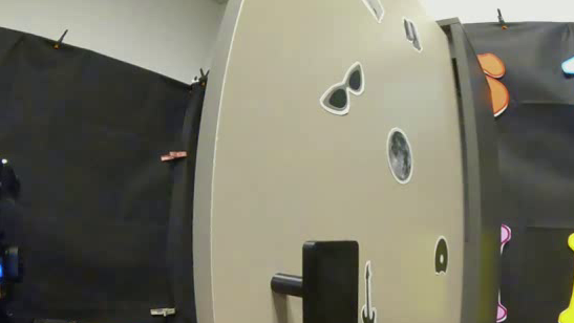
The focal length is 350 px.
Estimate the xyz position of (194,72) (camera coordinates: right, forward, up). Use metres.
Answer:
(-0.525, 1.776, 0.568)

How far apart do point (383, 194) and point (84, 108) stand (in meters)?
1.542

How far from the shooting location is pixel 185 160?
142.6 cm

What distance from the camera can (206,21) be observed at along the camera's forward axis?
192.4 centimetres

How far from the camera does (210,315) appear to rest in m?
0.120

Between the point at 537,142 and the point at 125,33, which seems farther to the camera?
the point at 125,33

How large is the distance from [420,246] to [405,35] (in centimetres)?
24.4

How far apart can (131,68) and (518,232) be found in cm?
173.7

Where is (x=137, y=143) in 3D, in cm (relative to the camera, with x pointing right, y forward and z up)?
(-65.3, 137.1, 11.3)

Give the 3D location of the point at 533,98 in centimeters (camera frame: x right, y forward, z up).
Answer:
(67.3, 75.1, 24.1)

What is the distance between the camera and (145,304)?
1.182 meters

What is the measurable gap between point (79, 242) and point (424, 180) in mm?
1336

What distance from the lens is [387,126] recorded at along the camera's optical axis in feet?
0.820

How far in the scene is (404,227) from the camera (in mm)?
244

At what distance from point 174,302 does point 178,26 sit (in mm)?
1673

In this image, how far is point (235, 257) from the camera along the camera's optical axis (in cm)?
13.4

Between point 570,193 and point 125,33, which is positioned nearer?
point 570,193

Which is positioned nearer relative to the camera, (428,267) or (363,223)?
(363,223)

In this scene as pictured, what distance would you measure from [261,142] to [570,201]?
35.01 inches

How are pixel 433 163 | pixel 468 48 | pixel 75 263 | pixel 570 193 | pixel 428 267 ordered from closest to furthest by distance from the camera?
1. pixel 428 267
2. pixel 433 163
3. pixel 468 48
4. pixel 570 193
5. pixel 75 263

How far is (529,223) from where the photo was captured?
693 millimetres

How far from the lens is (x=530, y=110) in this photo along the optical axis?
75.0 cm

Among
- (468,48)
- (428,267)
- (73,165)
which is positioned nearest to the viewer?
(428,267)
